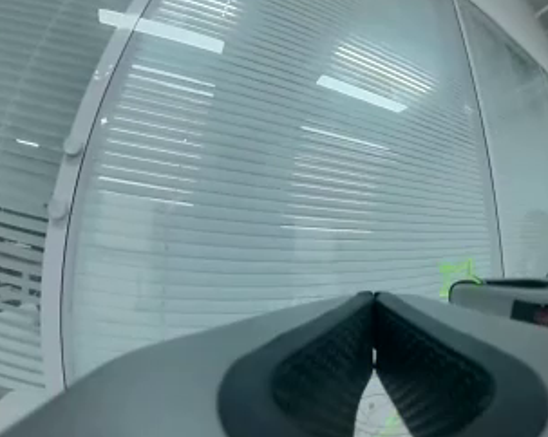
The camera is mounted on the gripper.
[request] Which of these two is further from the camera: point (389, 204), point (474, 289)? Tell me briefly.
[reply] It's point (389, 204).
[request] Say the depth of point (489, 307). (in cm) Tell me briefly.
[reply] That's 17.2 cm.
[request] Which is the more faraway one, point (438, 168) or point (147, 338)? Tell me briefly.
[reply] Point (438, 168), it's more distant.
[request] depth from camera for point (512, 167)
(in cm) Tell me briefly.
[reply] 77.8 cm.
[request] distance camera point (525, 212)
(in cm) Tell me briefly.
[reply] Around 77.0 cm.
